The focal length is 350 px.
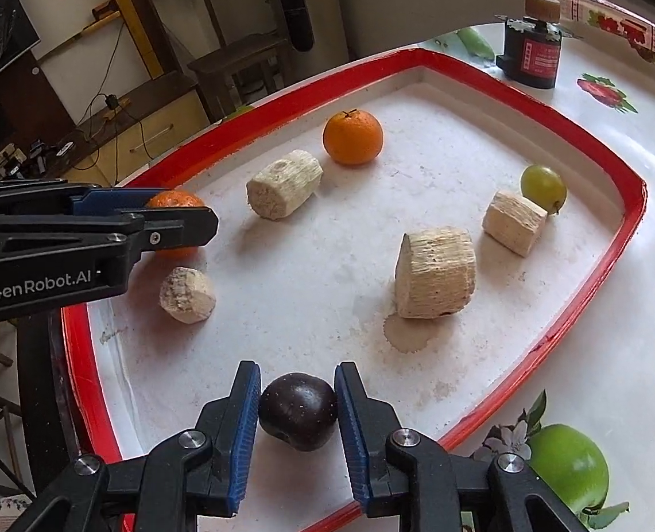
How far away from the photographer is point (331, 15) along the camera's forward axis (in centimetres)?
153.3

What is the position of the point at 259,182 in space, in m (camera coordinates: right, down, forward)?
(-0.033, -0.041, 0.168)

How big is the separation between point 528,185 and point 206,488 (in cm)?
18.8

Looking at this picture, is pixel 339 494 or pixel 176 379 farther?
pixel 176 379

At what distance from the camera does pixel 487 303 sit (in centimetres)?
14.5

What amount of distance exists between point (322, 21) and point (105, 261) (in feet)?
6.34

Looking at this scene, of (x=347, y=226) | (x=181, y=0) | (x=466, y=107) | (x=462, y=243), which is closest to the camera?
(x=462, y=243)

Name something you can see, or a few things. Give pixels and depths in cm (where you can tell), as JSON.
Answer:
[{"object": "fruit-patterned worktop", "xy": [639, 322]}, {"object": "dark plum", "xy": [297, 408], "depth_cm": 10.8}]

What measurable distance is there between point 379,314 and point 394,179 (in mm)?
85

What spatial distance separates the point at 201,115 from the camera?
1512mm

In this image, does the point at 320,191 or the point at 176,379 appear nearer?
the point at 176,379

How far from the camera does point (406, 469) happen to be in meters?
0.07

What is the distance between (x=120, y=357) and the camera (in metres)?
0.15

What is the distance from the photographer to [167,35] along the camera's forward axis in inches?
55.36

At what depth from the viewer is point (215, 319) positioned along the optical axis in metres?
0.16

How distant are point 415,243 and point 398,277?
0.067 ft

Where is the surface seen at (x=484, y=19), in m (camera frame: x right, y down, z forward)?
(0.695, -1.043, 1.124)

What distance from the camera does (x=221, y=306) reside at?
0.16m
